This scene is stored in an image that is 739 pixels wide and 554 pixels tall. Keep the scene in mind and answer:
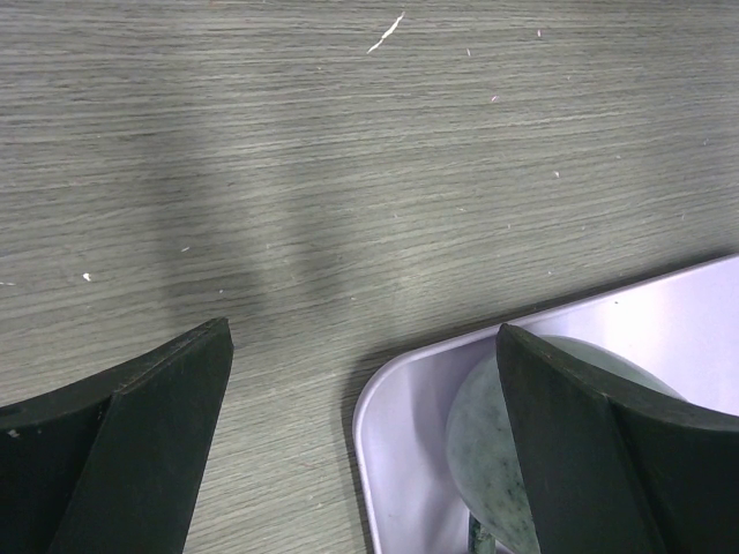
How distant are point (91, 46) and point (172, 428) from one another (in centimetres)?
14.2

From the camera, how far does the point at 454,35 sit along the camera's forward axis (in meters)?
0.21

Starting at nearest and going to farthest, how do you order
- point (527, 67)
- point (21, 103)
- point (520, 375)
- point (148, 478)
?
point (148, 478) → point (520, 375) → point (21, 103) → point (527, 67)

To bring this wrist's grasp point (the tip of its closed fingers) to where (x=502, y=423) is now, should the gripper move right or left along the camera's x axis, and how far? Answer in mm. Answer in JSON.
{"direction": "right", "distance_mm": 54}

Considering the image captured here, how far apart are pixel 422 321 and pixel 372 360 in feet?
0.10

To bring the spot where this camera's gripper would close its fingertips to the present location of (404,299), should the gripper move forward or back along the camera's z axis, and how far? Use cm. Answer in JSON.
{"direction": "forward", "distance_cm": 6.8}

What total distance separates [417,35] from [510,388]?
15.9 cm

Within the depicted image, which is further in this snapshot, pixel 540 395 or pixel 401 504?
pixel 401 504

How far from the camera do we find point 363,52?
19.5cm

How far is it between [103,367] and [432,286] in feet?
0.48

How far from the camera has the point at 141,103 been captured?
0.553 feet

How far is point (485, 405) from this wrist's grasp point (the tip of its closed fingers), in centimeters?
7.1

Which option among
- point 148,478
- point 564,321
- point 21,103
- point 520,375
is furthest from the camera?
point 564,321

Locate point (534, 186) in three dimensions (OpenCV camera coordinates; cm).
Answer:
(8.6, -4.8, 23.5)

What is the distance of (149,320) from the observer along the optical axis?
179 millimetres

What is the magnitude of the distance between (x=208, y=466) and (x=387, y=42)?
0.660 ft

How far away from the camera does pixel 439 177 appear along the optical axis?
216 mm

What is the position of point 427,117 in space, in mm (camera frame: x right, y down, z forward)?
(27, -75, 210)

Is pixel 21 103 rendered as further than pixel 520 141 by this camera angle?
No

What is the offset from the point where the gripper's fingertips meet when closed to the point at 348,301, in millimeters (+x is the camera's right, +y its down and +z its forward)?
(-8, -7, 58)

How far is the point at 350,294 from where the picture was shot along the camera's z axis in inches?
8.16

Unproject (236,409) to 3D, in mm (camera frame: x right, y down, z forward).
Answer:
(-58, 56, 196)

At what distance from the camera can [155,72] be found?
16.9 centimetres

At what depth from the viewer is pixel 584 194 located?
247 mm

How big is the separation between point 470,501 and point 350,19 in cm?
21.1

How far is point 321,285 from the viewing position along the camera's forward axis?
0.663ft
